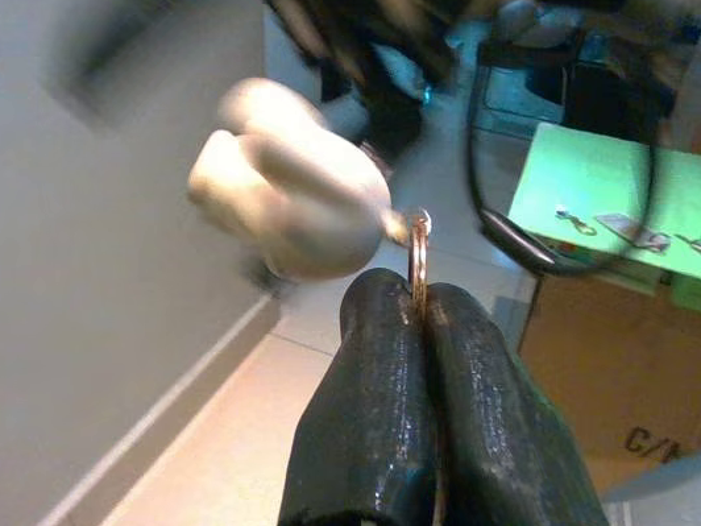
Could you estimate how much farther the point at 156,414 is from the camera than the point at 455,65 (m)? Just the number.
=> 0.82
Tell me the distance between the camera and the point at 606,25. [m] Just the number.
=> 0.13
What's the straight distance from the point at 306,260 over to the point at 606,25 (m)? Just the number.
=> 0.09
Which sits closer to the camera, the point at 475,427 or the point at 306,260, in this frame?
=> point at 475,427
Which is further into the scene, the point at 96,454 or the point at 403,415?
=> point at 96,454
